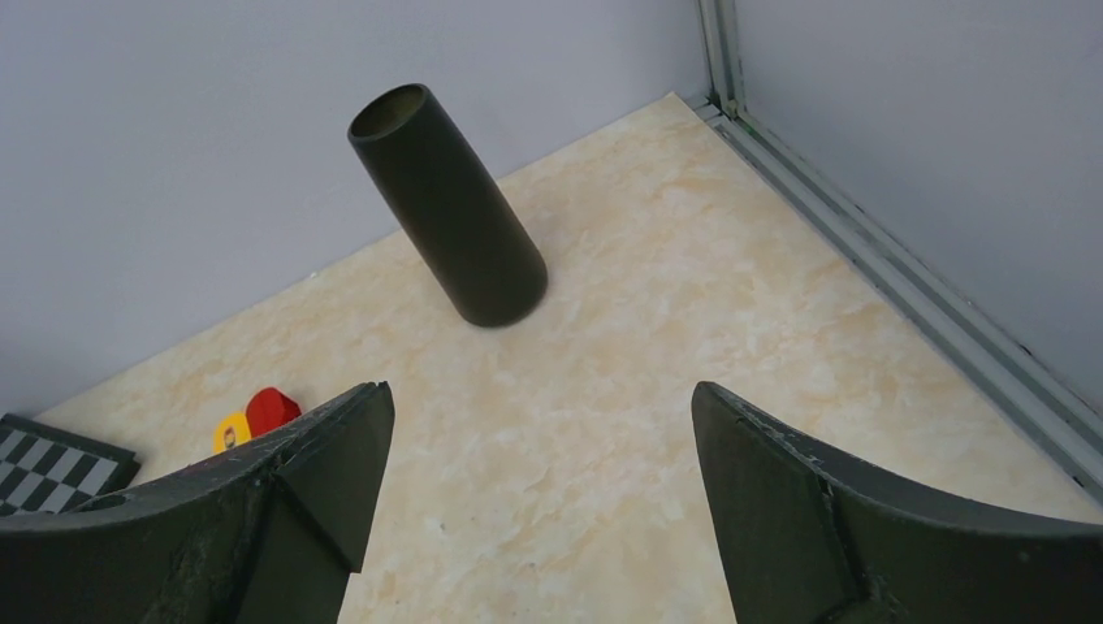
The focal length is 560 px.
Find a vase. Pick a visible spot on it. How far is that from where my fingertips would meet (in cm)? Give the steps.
Where the fingertips would meet: pixel (536, 393), depth ≈ 14.9 cm
Vase: pixel (431, 176), depth ≈ 41.8 cm
Ahead = object depth - fingertip depth = 41.8 - 14.9 = 26.9 cm
Right of the fingertips ≈ -8.6 cm
Down from the fingertips ≈ -12.5 cm
Straight-line distance = sqrt(ahead^2 + right^2 + down^2) = sqrt(26.9^2 + (-8.6)^2 + (-12.5)^2) = 30.9 cm
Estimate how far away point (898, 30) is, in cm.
37.4
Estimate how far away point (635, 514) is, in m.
0.388
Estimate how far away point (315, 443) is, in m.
0.101
